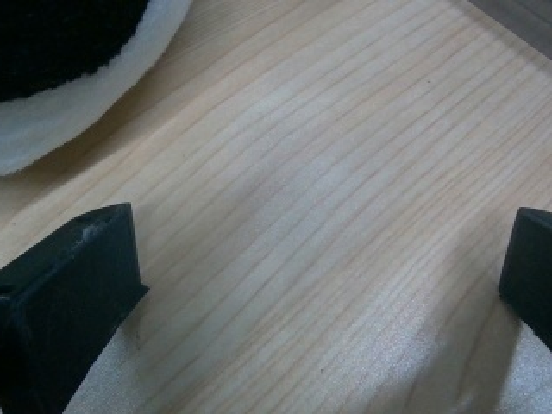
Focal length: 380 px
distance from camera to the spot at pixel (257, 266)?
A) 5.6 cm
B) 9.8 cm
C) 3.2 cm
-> B
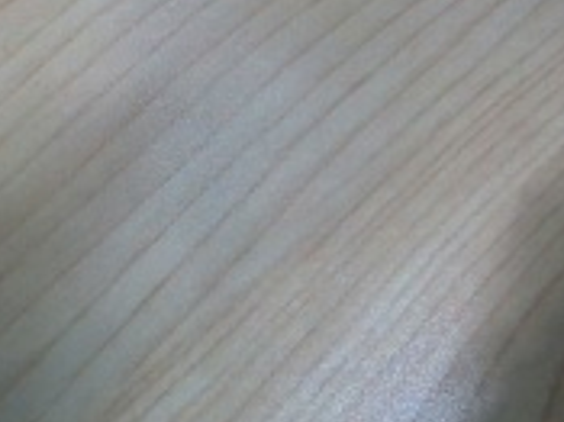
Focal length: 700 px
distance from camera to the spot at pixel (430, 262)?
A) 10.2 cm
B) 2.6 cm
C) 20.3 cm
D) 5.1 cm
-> A
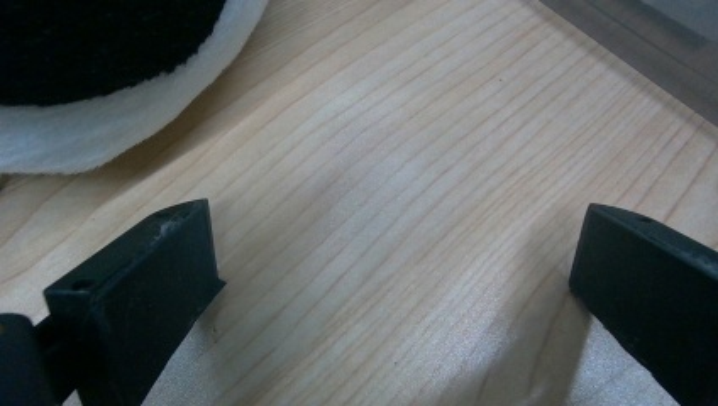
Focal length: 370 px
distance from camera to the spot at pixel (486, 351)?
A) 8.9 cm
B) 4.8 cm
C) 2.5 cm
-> A
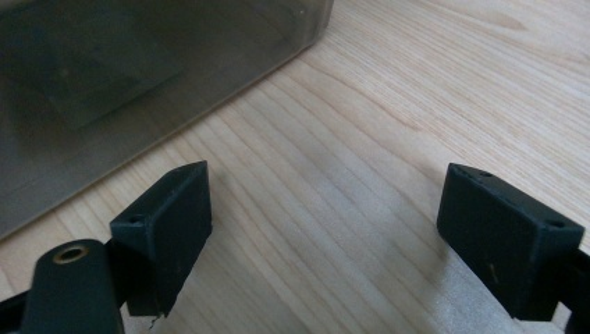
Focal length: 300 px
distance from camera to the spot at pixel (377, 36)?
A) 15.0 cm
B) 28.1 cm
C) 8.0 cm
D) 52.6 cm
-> A
